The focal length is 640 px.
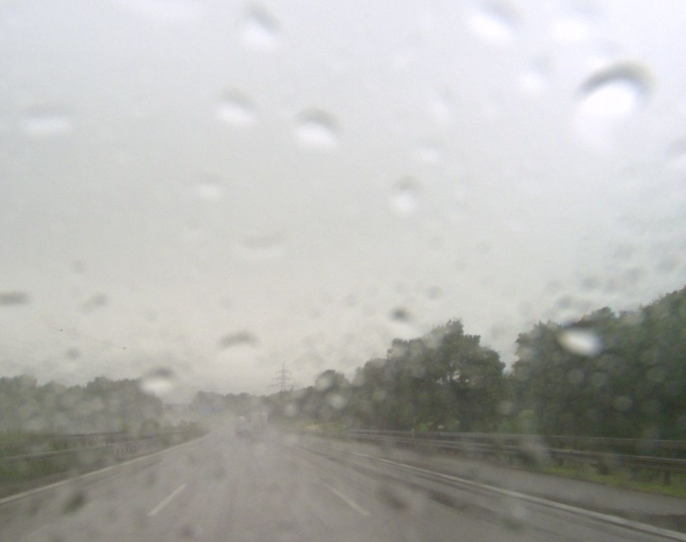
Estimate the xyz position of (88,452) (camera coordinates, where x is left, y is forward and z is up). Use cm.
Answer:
(1011, 2339, -700)

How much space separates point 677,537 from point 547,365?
187ft

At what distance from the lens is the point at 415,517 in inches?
405

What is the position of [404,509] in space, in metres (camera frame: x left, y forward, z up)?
(-1.12, 11.42, -4.33)

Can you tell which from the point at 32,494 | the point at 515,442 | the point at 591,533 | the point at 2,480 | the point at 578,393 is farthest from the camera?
the point at 578,393

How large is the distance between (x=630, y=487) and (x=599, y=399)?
4720 cm

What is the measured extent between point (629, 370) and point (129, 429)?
156ft

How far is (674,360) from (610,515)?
194 ft

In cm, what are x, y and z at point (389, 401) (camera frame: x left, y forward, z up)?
(-427, 6323, -1288)

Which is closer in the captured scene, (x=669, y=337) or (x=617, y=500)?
(x=617, y=500)

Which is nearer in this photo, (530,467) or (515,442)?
(530,467)

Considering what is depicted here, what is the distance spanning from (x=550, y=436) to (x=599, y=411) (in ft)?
143

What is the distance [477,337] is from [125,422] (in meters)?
28.7

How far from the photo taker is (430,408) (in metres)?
51.9

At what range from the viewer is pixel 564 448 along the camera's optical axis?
21941mm

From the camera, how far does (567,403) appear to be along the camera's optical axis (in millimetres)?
63143

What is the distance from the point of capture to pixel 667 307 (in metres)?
67.6

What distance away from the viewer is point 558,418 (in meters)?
60.5

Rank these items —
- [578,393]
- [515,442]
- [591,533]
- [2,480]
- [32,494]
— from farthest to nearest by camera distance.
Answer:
[578,393], [515,442], [2,480], [32,494], [591,533]

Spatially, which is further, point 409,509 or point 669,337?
point 669,337

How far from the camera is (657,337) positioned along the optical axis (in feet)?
210

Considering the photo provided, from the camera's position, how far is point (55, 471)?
61.7 ft

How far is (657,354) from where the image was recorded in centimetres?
6369
